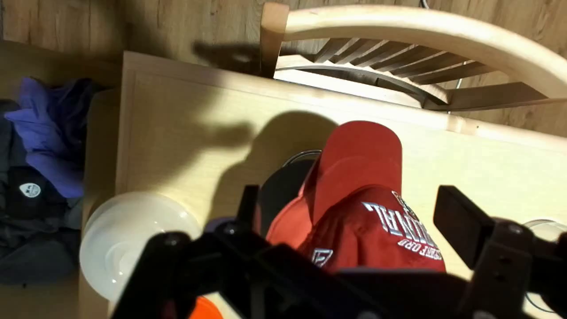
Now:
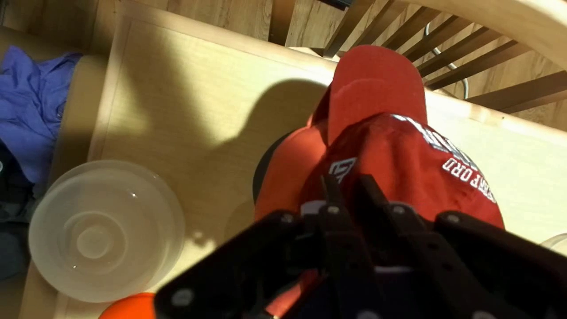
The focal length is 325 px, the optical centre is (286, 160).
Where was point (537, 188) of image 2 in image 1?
[509, 185]
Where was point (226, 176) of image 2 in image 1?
[234, 197]
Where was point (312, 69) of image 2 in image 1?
[302, 99]
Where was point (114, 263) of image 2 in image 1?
hidden
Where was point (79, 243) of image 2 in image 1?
[121, 267]
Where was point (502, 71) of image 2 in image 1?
hidden
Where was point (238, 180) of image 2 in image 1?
hidden
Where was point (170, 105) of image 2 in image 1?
[179, 143]
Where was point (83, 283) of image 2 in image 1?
hidden
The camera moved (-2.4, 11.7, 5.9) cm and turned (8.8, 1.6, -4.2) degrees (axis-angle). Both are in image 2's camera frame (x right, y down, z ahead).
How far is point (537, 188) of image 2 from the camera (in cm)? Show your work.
Same point in image 1: (509, 185)
Lens distortion: small
Without the rotation = (509, 185) rotated by (-8.8, -1.6, 4.2) degrees = (498, 252)
Parallax in y = 252 - 188 = 64 px
Pixels from centre = 252 - 160 = 92 px
Depth = (focal length * move down - pixels from centre * move ahead) / parallax = (325 * 11.7 - 92 * 5.9) / 64 = (3802.5 - 542.8) / 64 = 3259.7 / 64 = 50.9 cm
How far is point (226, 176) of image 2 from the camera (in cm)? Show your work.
Same point in image 1: (234, 197)
Lens distortion: small
Without the rotation = (234, 197) rotated by (-8.8, -1.6, 4.2) degrees = (218, 245)
Parallax in y = 245 - 176 = 69 px
Pixels from centre = 245 - 160 = 85 px
Depth = (focal length * move down - pixels from centre * move ahead) / parallax = (325 * 11.7 - 85 * 5.9) / 69 = (3802.5 - 501.5) / 69 = 3301 / 69 = 47.8 cm
